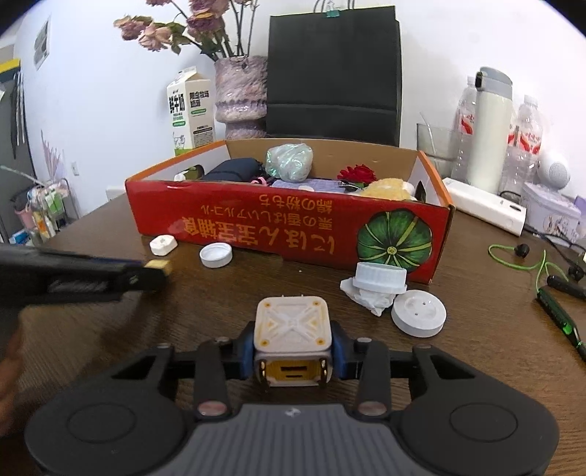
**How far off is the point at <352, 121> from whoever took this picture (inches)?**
Approx. 16.5 inches.

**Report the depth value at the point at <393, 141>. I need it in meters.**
Approx. 0.403 meters.

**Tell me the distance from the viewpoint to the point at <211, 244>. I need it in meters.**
Approx. 0.250 meters.

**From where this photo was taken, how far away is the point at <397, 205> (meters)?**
Approx. 0.177 meters.

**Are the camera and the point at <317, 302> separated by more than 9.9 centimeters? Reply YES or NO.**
YES.

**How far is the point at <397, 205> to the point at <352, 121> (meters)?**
Approx. 0.319 meters.

